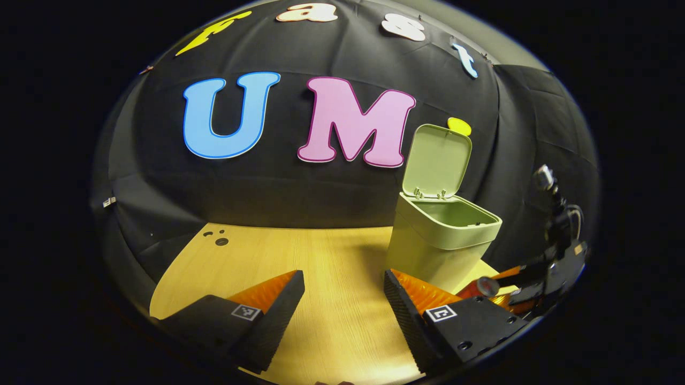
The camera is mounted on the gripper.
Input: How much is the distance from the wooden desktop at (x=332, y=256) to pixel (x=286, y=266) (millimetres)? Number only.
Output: 150
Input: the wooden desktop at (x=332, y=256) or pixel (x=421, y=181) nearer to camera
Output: pixel (x=421, y=181)
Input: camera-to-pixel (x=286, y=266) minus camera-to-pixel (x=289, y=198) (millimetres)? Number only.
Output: -103
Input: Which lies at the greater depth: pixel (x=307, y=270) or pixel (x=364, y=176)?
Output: pixel (x=364, y=176)
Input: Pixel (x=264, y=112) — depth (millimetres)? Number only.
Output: 387
